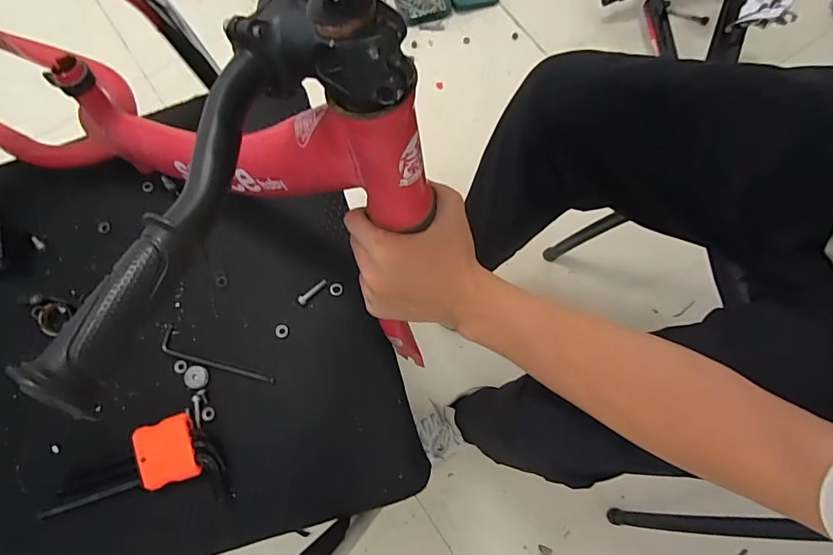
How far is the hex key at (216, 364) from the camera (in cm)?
43.8
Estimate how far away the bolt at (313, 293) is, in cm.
44.4
